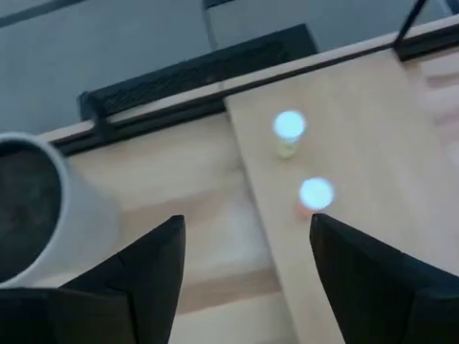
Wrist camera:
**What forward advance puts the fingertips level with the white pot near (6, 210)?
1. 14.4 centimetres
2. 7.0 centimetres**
1.

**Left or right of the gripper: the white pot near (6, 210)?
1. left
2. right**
1.

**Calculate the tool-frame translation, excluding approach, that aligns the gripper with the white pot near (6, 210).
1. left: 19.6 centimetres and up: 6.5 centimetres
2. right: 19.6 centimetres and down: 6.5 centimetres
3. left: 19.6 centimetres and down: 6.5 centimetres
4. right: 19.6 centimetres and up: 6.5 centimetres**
3.

